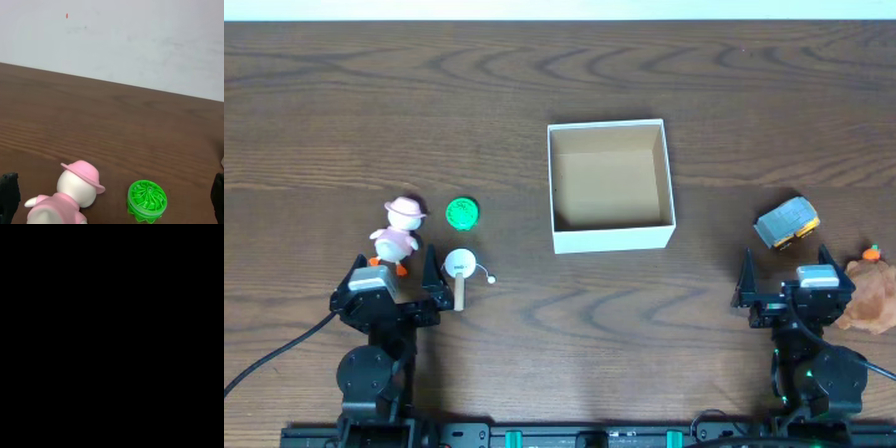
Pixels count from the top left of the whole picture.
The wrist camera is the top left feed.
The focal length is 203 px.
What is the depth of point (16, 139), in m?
0.350
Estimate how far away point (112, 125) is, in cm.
42.5
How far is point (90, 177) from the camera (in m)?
0.241
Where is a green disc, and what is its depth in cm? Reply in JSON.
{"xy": [147, 199], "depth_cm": 25.4}
